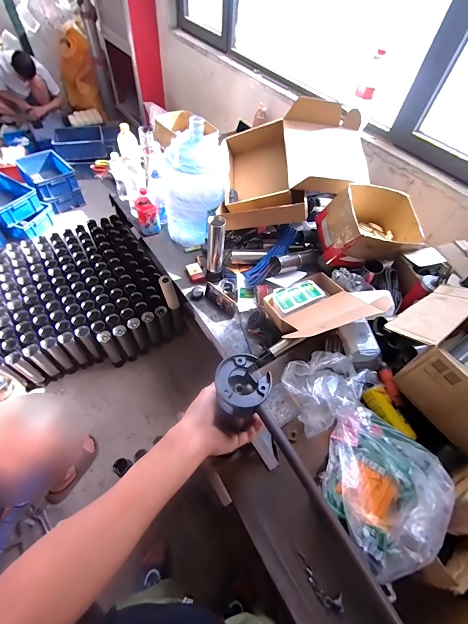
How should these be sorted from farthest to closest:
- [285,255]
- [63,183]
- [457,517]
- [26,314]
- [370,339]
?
[63,183]
[26,314]
[285,255]
[370,339]
[457,517]

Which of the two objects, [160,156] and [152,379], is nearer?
[160,156]

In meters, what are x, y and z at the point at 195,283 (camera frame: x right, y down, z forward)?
(-0.168, -0.125, 1.274)

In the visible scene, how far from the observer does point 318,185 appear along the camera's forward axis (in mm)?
1101

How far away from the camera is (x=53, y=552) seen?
306 mm

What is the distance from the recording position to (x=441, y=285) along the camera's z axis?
2.930ft

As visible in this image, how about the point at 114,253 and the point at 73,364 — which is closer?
the point at 73,364

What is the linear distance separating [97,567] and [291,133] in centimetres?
146.9

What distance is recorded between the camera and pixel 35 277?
1625mm

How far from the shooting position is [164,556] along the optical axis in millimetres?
1224

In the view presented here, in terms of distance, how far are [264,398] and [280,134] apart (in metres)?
1.286

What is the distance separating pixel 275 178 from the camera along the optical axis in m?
1.344

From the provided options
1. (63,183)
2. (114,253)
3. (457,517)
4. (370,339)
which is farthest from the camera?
(63,183)

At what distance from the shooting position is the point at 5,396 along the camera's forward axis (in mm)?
943

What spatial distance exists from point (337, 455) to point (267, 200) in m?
0.951

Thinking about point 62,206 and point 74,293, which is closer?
point 74,293

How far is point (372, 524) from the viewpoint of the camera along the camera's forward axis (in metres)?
0.642

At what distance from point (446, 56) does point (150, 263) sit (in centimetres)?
164.7

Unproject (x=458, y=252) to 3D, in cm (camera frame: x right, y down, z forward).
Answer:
(84.1, -22.2, 108.1)

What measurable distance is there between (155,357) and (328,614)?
1361mm

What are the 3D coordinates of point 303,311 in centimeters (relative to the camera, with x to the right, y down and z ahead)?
(24.2, -0.1, 100.2)

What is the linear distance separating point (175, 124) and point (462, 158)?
161.0cm

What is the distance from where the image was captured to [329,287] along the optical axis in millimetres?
1076
